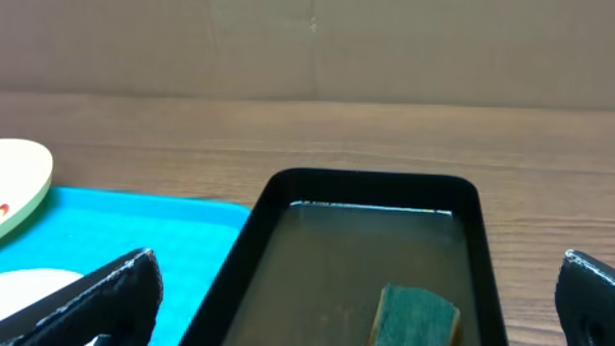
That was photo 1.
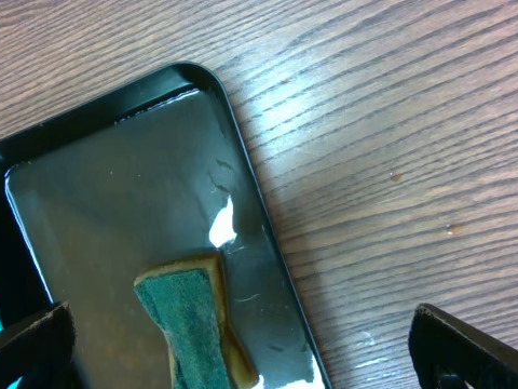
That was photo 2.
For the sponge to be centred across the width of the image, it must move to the right.
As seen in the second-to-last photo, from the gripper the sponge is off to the right.
